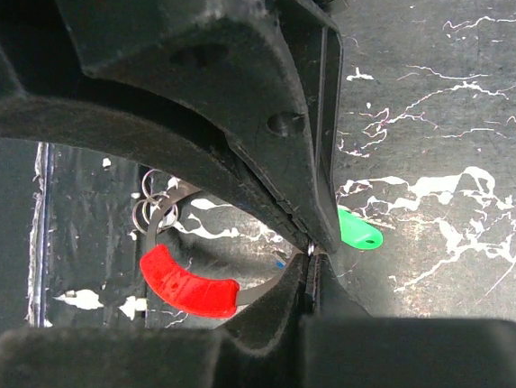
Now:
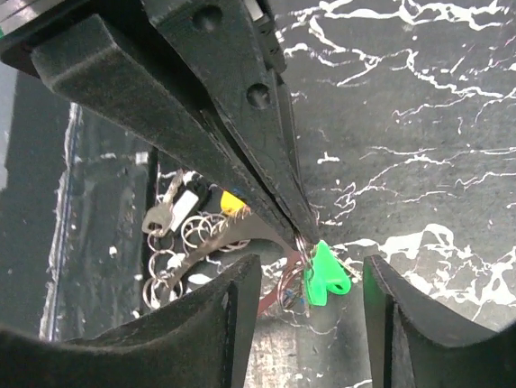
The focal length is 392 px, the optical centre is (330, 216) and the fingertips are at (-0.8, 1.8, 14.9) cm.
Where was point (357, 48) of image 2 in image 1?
out of view
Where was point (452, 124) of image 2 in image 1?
[515, 46]
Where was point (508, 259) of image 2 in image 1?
out of view
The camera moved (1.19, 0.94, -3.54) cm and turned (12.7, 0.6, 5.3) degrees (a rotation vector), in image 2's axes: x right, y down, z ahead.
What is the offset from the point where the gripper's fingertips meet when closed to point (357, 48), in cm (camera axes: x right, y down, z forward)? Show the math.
Same point in image 1: out of view, so can't triangulate
Depth by eye ≈ 31.4 cm
Right of the camera = (x - centre x) * depth / focal length = (357 - 330) * 31.4 / 392 = 2.2 cm
Down from the camera = (y - centre y) * depth / focal length = (48 - 216) * 31.4 / 392 = -13.5 cm
From the fingertips = (right, down, depth) - fingertips = (2.2, -13.5, 31.4) - (-0.8, 1.8, 14.9) = (3.0, -15.3, 16.5) cm
Between the fingers? no
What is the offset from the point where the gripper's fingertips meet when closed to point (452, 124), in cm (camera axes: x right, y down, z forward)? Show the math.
Same point in image 1: (515, 46)
Lens distortion: small
Corrected for the turn = (515, 46) rotated by (-12.7, -0.6, -5.3) degrees = (486, 127)
Disparity in x = 486 - 452 = 34 px
Pixels from centre = 486 - 330 = 156 px
Depth = (focal length * move right - pixels from centre * move ahead) / disparity = (392 * 1.19 - 156 * (-3.54)) / 34 = (466.48 - (-552.24)) / 34 = 1018.72 / 34 = 30.0 cm
Right of the camera = (x - centre x) * depth / focal length = (452 - 330) * 30.0 / 392 = 9.3 cm
Down from the camera = (y - centre y) * depth / focal length = (124 - 216) * 30.0 / 392 = -7.0 cm
From the fingertips = (right, down, depth) - fingertips = (9.3, -7.0, 30.0) - (-0.8, 1.8, 14.9) = (10.1, -8.8, 15.1) cm
Between the fingers? no
